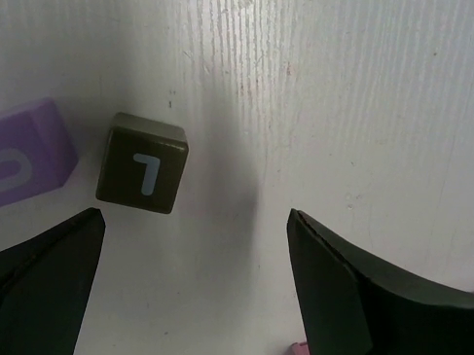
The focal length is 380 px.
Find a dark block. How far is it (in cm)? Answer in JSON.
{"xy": [146, 152], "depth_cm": 13.6}
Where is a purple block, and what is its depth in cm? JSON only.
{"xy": [17, 154], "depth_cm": 12.8}
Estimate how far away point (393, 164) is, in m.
0.184
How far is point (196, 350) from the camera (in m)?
0.207
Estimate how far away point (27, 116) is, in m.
0.127
